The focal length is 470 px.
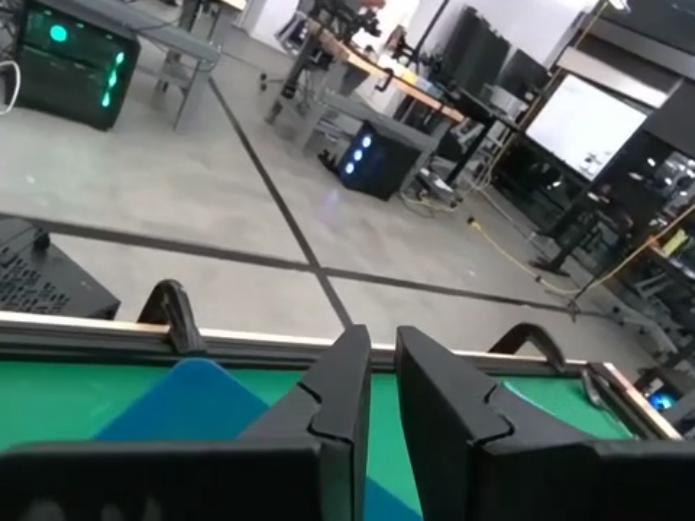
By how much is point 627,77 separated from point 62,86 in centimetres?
487.8

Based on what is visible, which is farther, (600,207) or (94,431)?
(600,207)

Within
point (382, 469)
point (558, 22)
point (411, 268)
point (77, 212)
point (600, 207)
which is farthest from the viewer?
point (558, 22)

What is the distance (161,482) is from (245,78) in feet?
15.224

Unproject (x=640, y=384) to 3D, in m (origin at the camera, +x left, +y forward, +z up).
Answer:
(-1.482, 2.375, -0.627)

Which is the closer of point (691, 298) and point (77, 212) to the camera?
point (77, 212)

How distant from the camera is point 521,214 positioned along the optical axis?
5110 millimetres

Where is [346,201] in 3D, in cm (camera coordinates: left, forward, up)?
(0.7, 316.4, 39.3)

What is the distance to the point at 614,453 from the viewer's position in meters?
0.035

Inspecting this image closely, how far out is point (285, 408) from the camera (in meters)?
0.066

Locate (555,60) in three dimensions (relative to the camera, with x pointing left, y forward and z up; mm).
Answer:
(-2181, 4957, 2108)

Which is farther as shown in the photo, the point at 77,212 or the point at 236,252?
the point at 236,252

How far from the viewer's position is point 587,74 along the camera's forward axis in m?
4.912

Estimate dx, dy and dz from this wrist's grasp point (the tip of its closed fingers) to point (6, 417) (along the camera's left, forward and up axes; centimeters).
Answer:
(21.4, 16.6, -7.5)

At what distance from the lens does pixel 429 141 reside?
349.9cm

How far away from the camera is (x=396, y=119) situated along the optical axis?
3.500 m

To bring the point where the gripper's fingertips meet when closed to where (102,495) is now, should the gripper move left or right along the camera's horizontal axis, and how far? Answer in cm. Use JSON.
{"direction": "left", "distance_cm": 2.7}

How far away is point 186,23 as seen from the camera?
8.445 feet

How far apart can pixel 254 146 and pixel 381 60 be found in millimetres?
1050

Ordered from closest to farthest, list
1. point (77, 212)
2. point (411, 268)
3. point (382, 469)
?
1. point (382, 469)
2. point (77, 212)
3. point (411, 268)

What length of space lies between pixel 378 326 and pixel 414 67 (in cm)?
218.8

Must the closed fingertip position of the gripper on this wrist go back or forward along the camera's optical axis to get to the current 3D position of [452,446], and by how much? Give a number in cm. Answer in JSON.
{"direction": "back", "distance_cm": 4.3}

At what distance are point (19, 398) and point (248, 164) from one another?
261.2 centimetres

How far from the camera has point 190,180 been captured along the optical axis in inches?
90.10

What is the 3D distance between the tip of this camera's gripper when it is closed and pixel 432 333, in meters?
2.327

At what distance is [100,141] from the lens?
7.029 feet

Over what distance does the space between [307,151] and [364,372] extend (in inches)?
141.15
